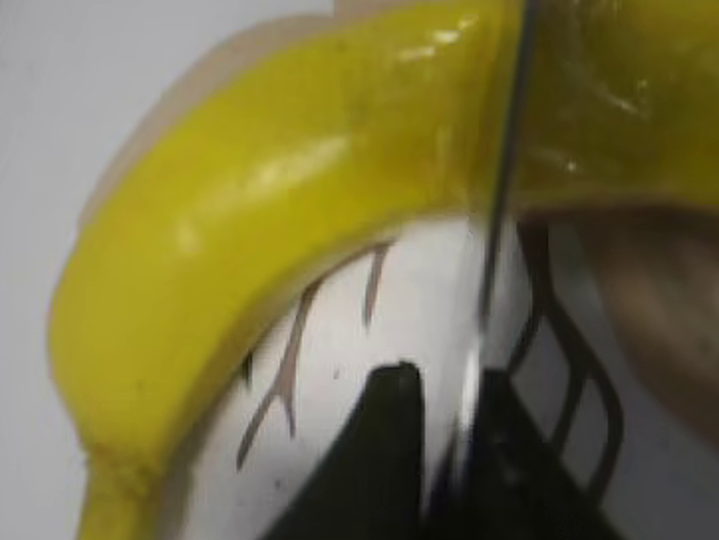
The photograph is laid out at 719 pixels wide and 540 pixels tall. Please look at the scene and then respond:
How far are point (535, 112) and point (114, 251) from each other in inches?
2.93

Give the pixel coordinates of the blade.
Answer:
[509,124]

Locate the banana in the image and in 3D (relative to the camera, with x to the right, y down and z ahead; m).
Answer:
(279,169), at (-0.013, -0.017, 0.162)

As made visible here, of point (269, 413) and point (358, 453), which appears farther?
point (269, 413)

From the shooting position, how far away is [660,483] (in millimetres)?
173

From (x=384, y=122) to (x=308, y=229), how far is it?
22 mm

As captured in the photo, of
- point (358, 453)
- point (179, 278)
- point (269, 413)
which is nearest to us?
point (358, 453)

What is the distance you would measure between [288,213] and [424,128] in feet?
0.09

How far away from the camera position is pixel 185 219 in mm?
163

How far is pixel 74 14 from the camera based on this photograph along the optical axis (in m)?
0.20

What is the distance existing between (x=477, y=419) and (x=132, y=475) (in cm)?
8.0

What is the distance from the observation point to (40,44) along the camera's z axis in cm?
20.1

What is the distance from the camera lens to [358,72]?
6.54 inches

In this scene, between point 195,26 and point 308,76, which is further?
point 195,26

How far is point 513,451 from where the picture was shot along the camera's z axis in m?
0.10

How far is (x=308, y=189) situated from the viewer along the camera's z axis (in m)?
0.16

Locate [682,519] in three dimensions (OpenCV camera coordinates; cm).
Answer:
(5.7, 4.3, 17.3)

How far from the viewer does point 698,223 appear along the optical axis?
17.0cm

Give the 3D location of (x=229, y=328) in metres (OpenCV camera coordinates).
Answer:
(-0.021, 0.009, 0.159)
